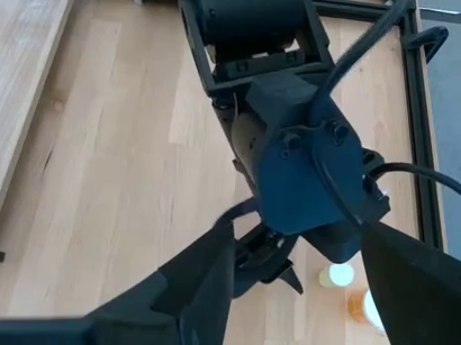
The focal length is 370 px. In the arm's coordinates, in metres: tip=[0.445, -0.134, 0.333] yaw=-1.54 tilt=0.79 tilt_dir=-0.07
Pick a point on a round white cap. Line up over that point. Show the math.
Round white cap: pixel (341, 273)
Going straight down, the gripper lands at: (244, 315)
Offset right in the picture ≈ 0.097 m
Offset up in the picture ≈ 0.038 m
Picture right, in the arm's axes = (cos(yaw), sin(yaw)) = (cos(-1.54), sin(-1.54)) = (0.031, -1.000)
Picture up, in the arm's axes = (-sin(yaw), cos(yaw)) = (1.000, 0.031)
Move = offset right * picture right + offset up * picture up = 0.097 * (0.031, -1.000) + 0.038 * (1.000, 0.031) = (0.041, -0.096) m
Target = tip + move = (0.445, -0.134) + (0.041, -0.096) = (0.486, -0.230) m
Length of the move = sqrt(0.041^2 + (-0.096)^2) = 0.104 m
Lined up already (within 0.02 m)? 0.104 >= 0.02, so no
